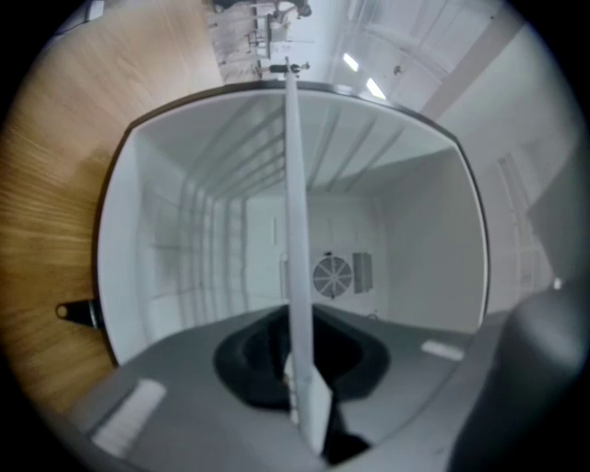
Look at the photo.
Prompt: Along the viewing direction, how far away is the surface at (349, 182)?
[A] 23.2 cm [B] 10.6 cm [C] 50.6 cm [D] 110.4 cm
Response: A

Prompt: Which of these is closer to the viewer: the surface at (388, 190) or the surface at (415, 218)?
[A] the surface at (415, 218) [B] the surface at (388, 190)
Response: A

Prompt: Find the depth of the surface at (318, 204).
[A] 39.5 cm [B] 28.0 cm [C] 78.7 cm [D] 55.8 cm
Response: B

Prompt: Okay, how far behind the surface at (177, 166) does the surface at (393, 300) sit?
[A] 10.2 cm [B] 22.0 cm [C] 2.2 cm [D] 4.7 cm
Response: A

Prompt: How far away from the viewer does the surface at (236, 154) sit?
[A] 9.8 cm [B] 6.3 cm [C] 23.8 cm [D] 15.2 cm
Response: D

